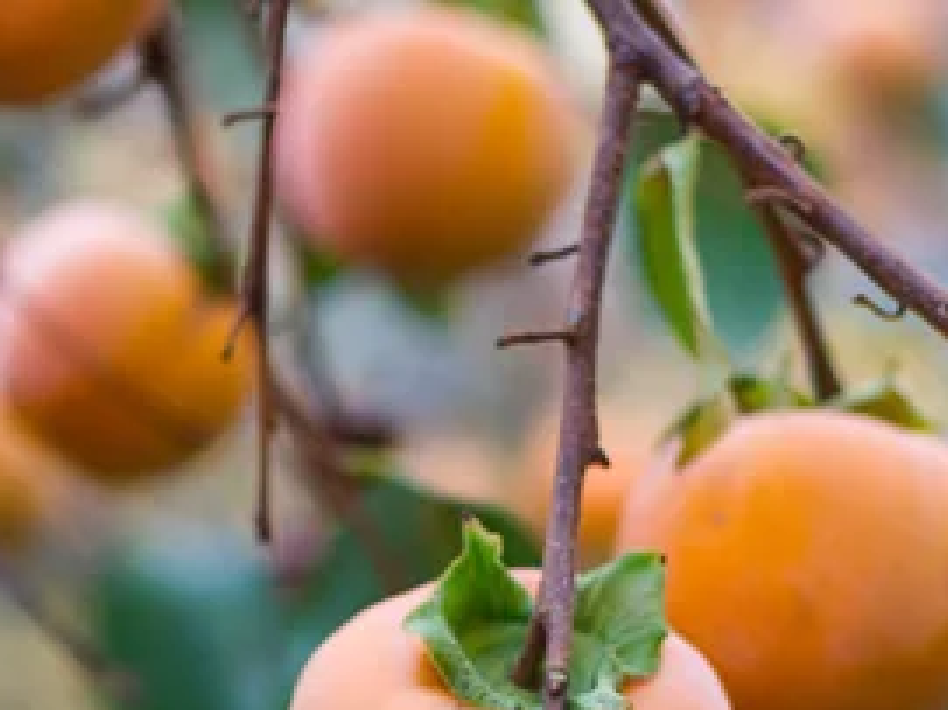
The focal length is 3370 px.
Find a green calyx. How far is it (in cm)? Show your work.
Location: (501, 627)
Opposite edges: (404, 624), (662, 638)
Apparent size = √((662 - 404)² + (638 - 624)²) = 258 px
Real size ≈ 4.1 cm
Depth = focal length × real size / apparent size = 3370 × 4.1 / 258 = 53.6 cm
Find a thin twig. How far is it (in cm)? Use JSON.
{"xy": [554, 631], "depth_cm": 50.1}
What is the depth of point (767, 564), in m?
0.57
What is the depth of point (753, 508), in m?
0.58
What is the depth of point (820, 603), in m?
0.57
